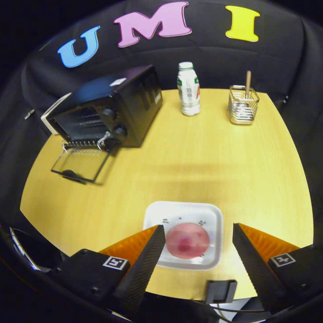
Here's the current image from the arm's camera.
estimated depth of the white bottle near (188, 89) (centimetres) ... 37.2
the black toaster oven near (110, 108) depth value (centimetres) ... 29.7
depth of the white square plate near (160, 214) (centimetres) ... 28.6
the surface at (143, 200) vs the surface at (97, 155) nearer ... surface at (143, 200)
farther-by the surface at (137, 107) vs the surface at (135, 226) (centimetres) ... 7.3
lens-to-surface at (198, 254) distance (centimetres) ... 21.2
camera-to-surface at (285, 212) distance (centimetres) ... 19.8
depth at the surface at (157, 124) (centimetres) ... 46.8
